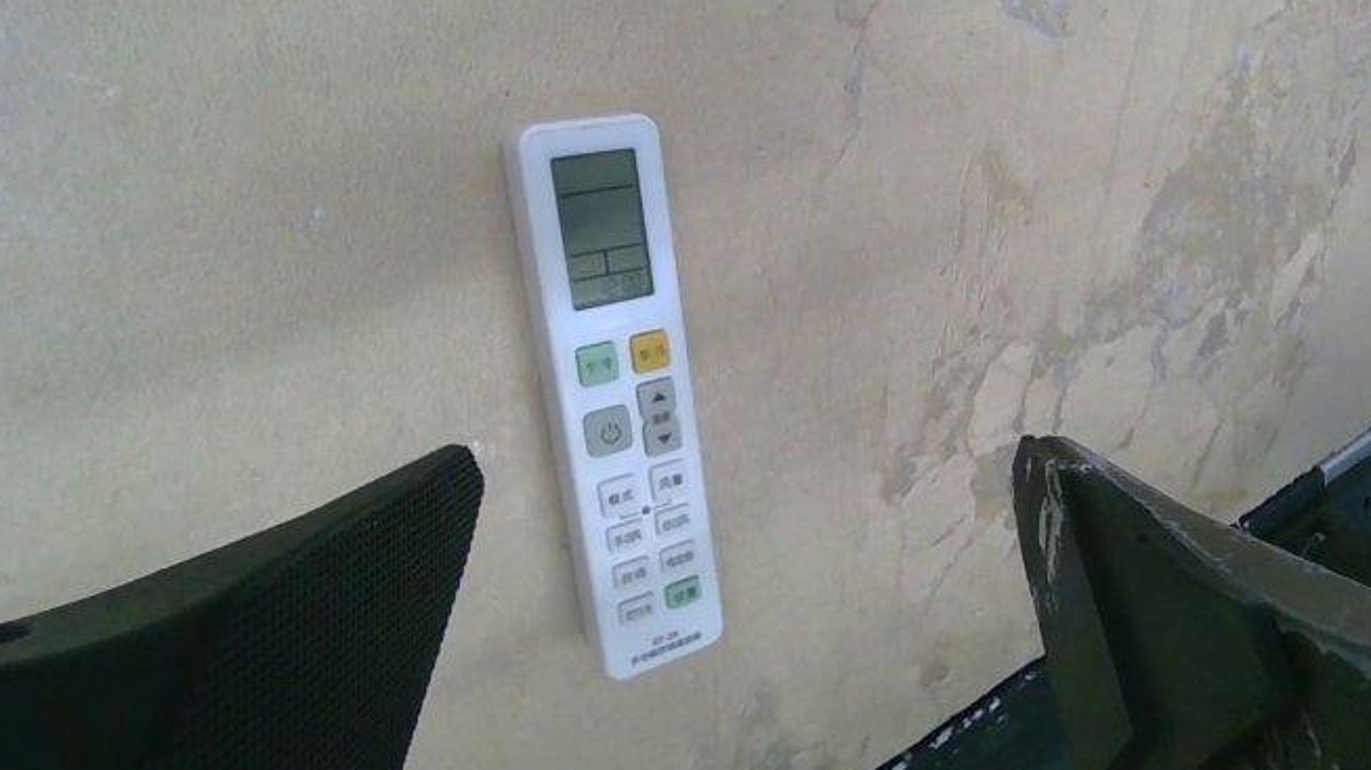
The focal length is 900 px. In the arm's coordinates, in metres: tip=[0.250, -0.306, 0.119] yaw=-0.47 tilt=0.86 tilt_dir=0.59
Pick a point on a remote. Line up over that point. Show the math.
Remote: at (584, 162)
Going straight down, the gripper lands at: (594, 365)
Offset right in the image ≈ -0.001 m
Offset up in the image ≈ 0.050 m
Image right, in the arm's axes = (cos(yaw), sin(yaw)) = (cos(-0.47), sin(-0.47)) = (0.892, -0.453)
Image up, in the arm's axes = (-sin(yaw), cos(yaw)) = (0.453, 0.892)
Move = offset right × image right + offset up × image up = -0.001 × (0.892, -0.453) + 0.050 × (0.453, 0.892) = (0.022, 0.045) m
Goal = tip + move = (0.250, -0.306) + (0.022, 0.045) = (0.272, -0.261) m
Distance to move = √(0.022² + 0.045²) = 0.050 m
Lined up to begin with (within 0.02 m)? 0.050 ≥ 0.02, so no
